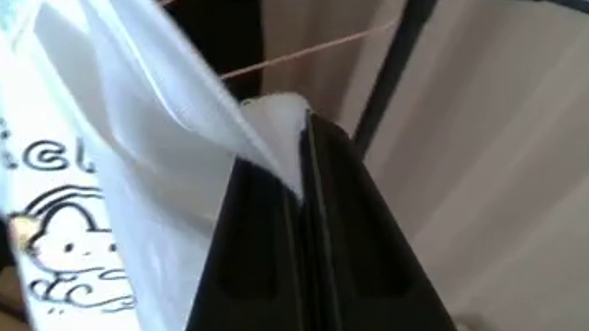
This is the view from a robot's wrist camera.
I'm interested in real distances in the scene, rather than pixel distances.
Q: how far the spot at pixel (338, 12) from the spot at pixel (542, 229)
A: 55.7 centimeters
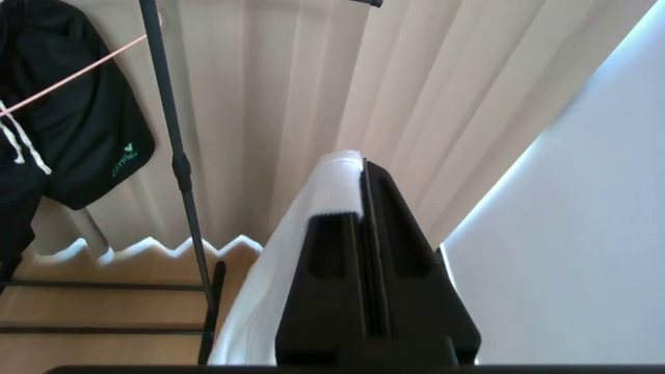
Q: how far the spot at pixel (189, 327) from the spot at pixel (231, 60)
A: 97.2 centimeters
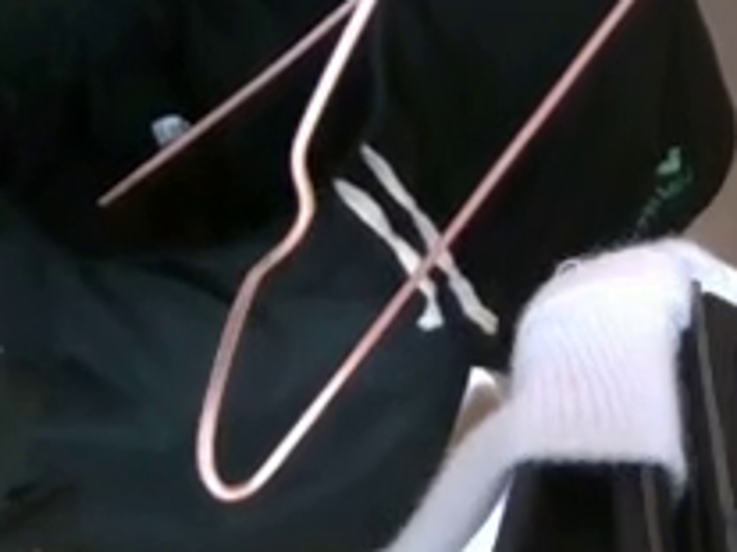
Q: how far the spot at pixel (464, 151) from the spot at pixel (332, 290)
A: 9.8 centimeters
